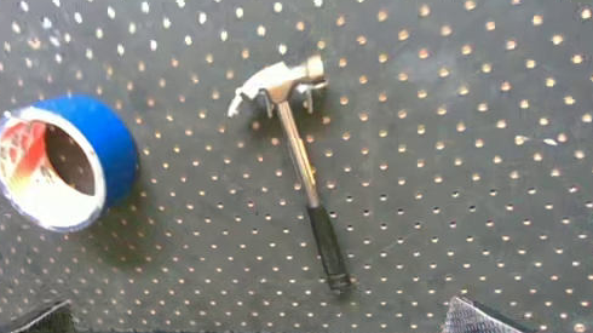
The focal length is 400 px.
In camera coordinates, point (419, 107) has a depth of 0.272 metres.
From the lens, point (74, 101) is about 0.274 metres away.
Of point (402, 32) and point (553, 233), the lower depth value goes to point (402, 32).
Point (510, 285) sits 0.324 metres from the camera.
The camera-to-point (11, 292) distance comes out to 0.383 metres.
